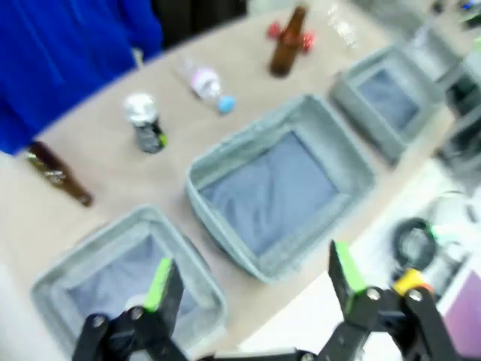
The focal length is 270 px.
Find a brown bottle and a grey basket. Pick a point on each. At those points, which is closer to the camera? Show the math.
Brown bottle: at (46, 162), depth ≈ 42.3 cm
Grey basket: at (269, 191), depth ≈ 51.0 cm
Compare the depths: 42.3 < 51.0
Answer: brown bottle
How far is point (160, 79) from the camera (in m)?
0.56
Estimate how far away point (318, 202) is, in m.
0.51
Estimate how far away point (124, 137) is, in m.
0.51
